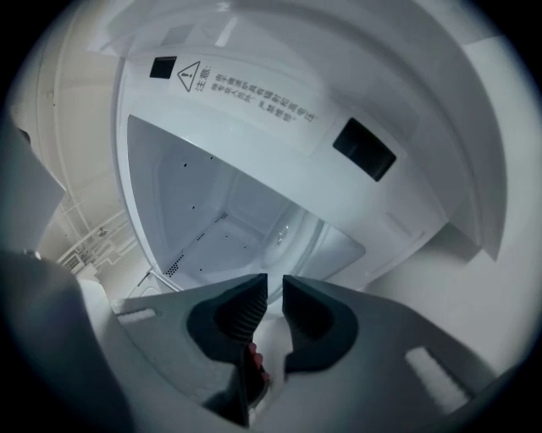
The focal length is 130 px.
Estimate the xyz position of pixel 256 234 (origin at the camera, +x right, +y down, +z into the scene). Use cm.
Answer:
(-5.6, 6.5, 38.8)

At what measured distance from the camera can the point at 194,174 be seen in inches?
7.38

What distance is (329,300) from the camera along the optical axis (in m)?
0.061

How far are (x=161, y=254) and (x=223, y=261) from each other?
149mm

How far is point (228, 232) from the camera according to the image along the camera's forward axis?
0.352 meters

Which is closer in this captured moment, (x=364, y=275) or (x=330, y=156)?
(x=330, y=156)

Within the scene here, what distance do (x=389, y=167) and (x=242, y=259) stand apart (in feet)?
1.129

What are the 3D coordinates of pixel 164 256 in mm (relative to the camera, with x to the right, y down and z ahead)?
(-190, 75, 177)

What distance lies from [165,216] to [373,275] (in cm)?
23.3

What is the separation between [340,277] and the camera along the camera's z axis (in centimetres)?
7.1

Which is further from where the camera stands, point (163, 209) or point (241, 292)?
point (163, 209)

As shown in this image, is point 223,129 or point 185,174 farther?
point 185,174

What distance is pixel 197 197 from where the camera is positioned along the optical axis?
232 mm

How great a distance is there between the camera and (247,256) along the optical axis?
1.105ft

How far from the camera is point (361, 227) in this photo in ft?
0.160

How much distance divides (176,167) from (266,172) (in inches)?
6.21

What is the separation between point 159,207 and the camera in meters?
0.130
